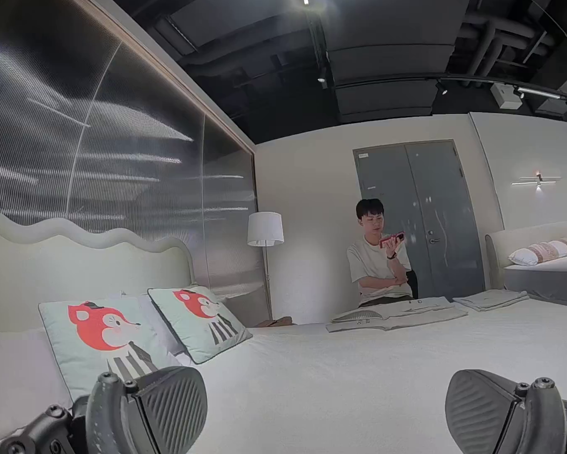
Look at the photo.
Question: If I'm looking through this camera, how far away is the spot at pixel (474, 329)?
Answer: 0.57 m

Question: Give me the depth of the spot at pixel (217, 227).
Answer: 2.22 m

Question: Find how much deeper the spot at pixel (344, 306) is than the spot at pixel (174, 129) in this image.
Answer: 0.82 m

Question: Need depth of the spot at pixel (197, 87) from the camera.
Answer: 2.08 m

Question: How far off is the spot at pixel (199, 235) from whoever took this picture?
Answer: 1.92 m

